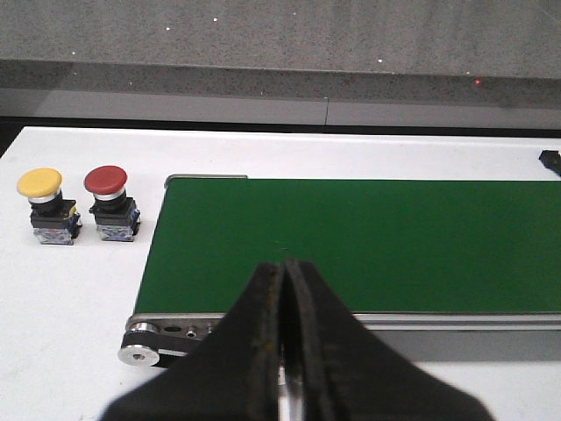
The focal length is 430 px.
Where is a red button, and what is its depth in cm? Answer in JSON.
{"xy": [108, 179], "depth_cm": 40.4}
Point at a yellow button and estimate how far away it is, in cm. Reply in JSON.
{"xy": [41, 181], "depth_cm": 39.9}
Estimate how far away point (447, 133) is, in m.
0.618
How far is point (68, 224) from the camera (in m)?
0.425
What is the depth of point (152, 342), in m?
0.294
